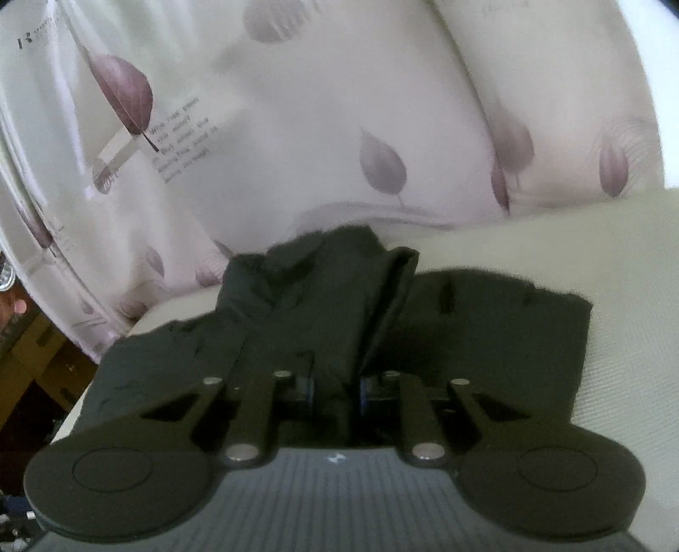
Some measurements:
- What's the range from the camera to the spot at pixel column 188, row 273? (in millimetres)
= 564
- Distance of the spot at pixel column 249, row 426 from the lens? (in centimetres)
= 6.4
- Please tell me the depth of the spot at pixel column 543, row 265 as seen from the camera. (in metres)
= 0.258
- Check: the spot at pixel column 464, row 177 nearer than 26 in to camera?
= yes
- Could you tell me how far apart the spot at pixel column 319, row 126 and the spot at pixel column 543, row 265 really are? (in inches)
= 11.1
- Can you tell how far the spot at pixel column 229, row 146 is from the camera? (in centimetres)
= 34.7
